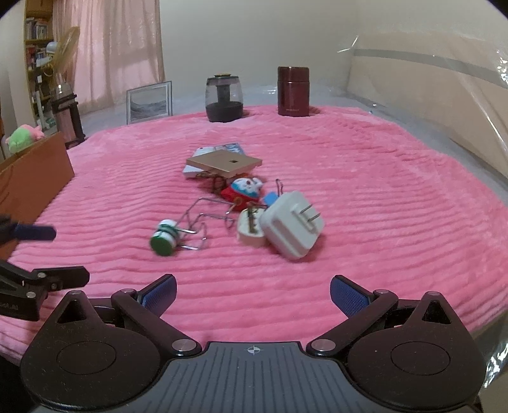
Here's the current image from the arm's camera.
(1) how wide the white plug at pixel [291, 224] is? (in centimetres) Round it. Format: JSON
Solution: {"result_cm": 6}
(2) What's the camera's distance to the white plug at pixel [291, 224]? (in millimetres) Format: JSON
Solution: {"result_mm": 242}
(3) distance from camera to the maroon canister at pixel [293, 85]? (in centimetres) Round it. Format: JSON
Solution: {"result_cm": 69}
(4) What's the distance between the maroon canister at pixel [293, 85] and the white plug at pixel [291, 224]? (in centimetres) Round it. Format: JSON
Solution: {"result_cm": 64}
